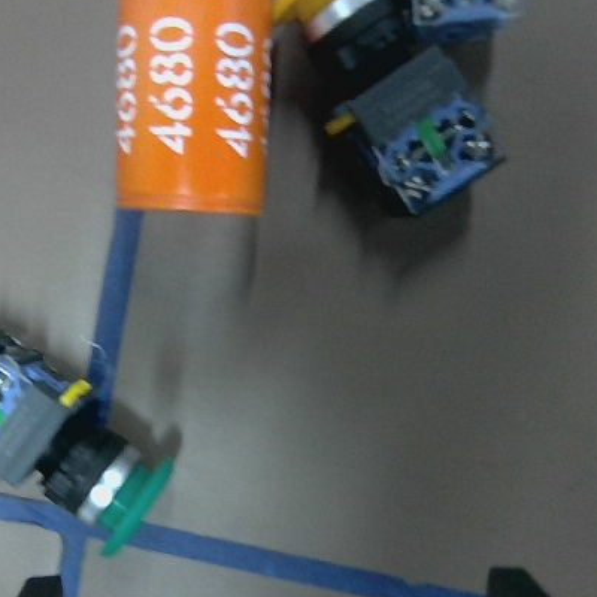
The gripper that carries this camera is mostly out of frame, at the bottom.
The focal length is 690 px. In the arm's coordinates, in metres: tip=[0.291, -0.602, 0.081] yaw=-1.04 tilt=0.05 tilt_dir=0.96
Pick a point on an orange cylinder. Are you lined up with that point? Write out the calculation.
Orange cylinder: pixel (193, 39)
Spot straight below the gripper: (257, 480)
Error right in the image ~ -0.018 m
Error up in the image ~ 0.138 m
Image right, in the arm's axes = (cos(yaw), sin(yaw)) = (cos(-1.04), sin(-1.04)) = (0.506, -0.862)
Image up, in the arm's axes = (-sin(yaw), cos(yaw)) = (0.862, 0.506)
Move = error right * image right + error up * image up = -0.018 * (0.506, -0.862) + 0.138 * (0.862, 0.506) = (0.110, 0.085) m
New position = tip + move = (0.291, -0.602) + (0.110, 0.085) = (0.401, -0.517) m
Length of the move = sqrt(0.110**2 + 0.085**2) = 0.139 m
Lined up (within 0.02 m)? 0.139 >= 0.02, so no
